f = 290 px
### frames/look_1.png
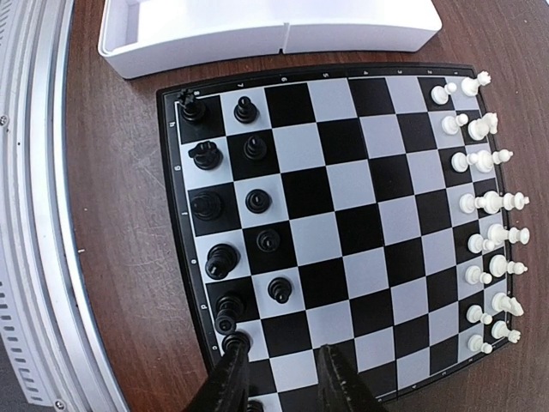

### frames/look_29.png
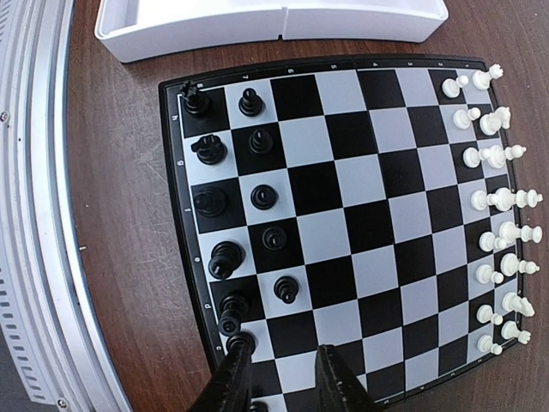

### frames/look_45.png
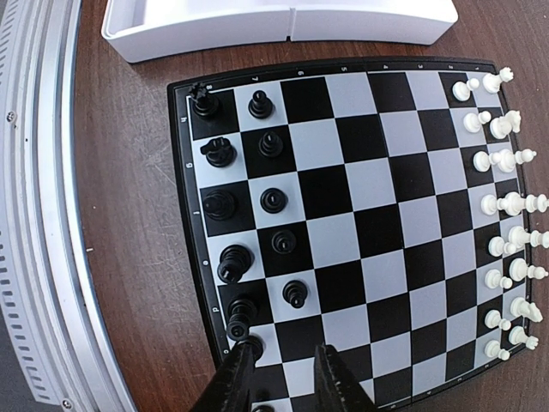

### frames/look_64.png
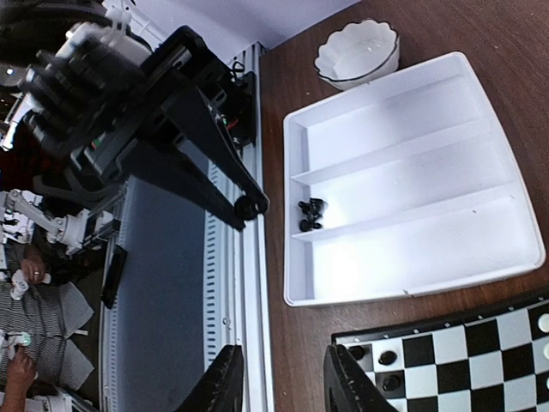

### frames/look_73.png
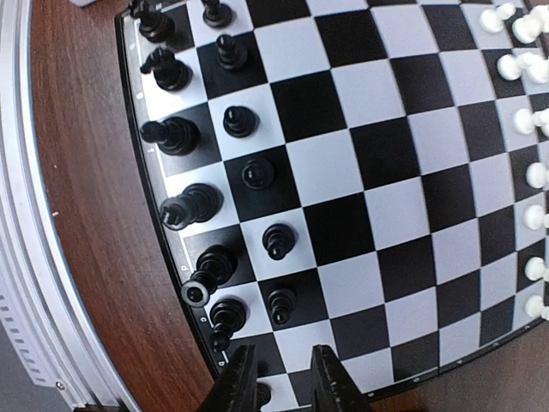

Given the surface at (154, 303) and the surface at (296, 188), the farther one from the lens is the surface at (154, 303).
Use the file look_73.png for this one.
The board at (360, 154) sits 137 mm from the camera.
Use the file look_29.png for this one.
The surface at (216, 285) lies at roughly 180 mm from the camera.
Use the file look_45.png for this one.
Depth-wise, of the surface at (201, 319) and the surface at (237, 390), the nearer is the surface at (237, 390).
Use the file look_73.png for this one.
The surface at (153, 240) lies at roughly 162 mm from the camera.
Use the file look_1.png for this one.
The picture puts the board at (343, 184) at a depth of 196 mm.
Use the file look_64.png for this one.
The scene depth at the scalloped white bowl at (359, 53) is 426 mm.
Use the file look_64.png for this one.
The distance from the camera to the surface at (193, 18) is 566 mm.
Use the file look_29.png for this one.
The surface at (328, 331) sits 184 mm from the camera.
